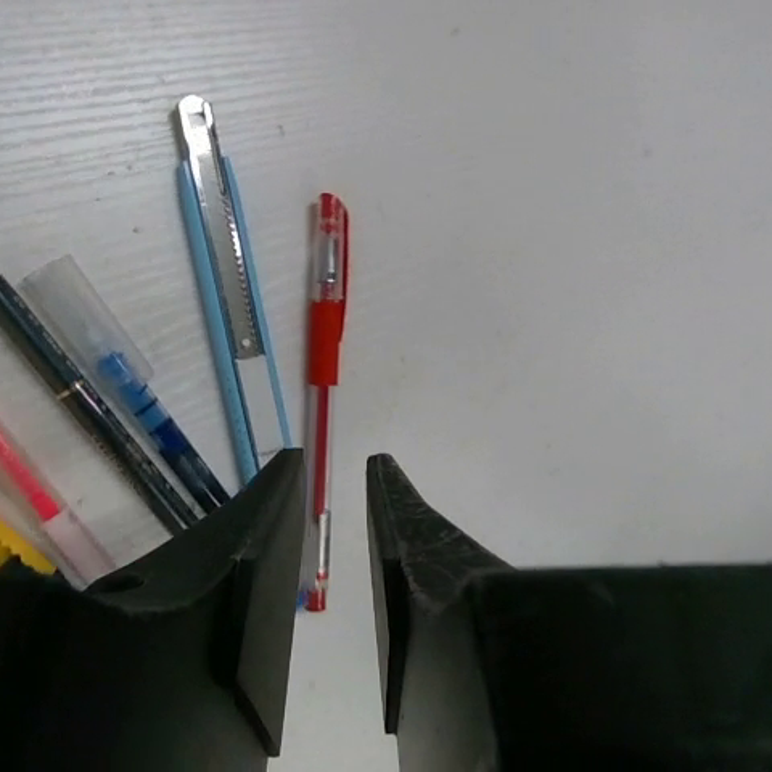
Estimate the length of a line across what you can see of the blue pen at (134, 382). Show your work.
Real span ≈ 1.5 cm
Endpoints: (113, 398), (152, 370)
Span in the image = √((152 − 113)² + (398 − 370)²) = 48 px
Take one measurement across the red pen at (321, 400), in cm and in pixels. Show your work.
Real span ≈ 14.9 cm
Endpoints: (308, 610), (334, 196)
Span in the image = √((334 − 308)² + (610 − 196)²) = 415 px
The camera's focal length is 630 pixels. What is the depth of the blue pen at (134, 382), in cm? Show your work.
Distance = focal length × real span / span in the image = 630 × 1.5 / 48 = 19.7 cm
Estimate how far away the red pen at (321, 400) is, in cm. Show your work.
Distance = focal length × real span / span in the image = 630 × 14.9 / 415 = 22.6 cm
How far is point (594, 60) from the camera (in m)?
0.281
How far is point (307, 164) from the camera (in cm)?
21.7
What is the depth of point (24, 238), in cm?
17.6
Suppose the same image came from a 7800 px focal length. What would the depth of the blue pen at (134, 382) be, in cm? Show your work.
Distance = focal length × real span / span in the image = 7800 × 1.5 / 48 = 243.8 cm
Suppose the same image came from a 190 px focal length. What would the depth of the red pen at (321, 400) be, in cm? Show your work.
Distance = focal length × real span / span in the image = 190 × 14.9 / 415 = 6.8 cm
